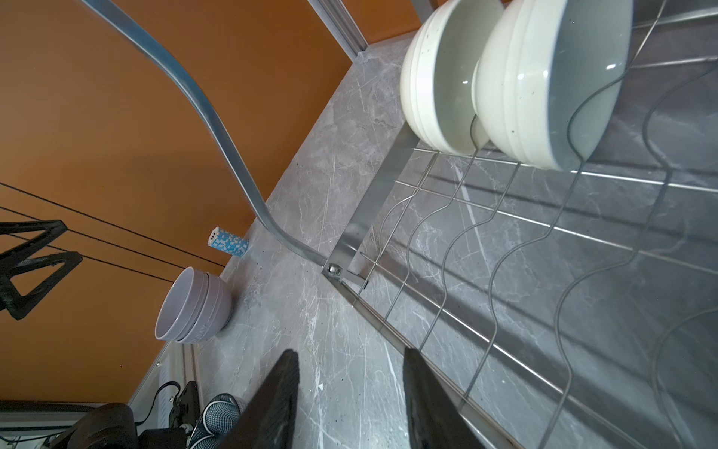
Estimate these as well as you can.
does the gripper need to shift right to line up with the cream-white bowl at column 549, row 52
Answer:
yep
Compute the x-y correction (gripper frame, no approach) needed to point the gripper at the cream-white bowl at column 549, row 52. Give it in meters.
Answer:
0.096m right, 0.101m up
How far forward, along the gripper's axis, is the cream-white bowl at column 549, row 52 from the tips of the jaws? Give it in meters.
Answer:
approximately 0.082m
